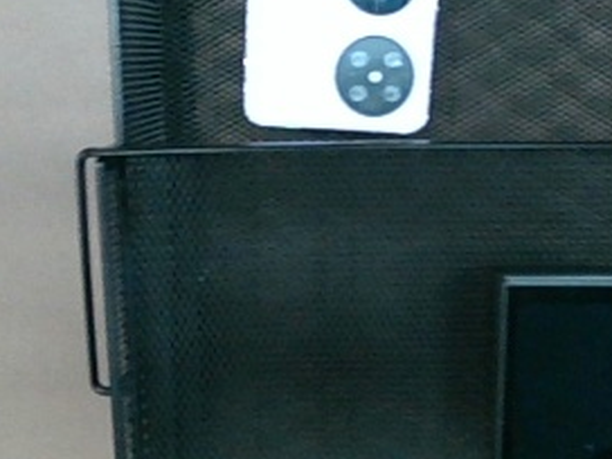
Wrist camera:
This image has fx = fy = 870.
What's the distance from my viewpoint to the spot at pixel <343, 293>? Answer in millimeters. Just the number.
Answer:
447
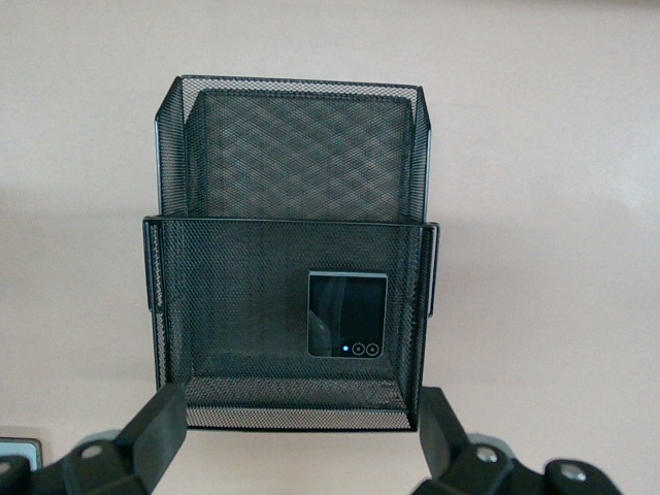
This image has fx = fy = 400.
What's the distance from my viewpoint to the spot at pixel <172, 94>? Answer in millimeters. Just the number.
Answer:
376
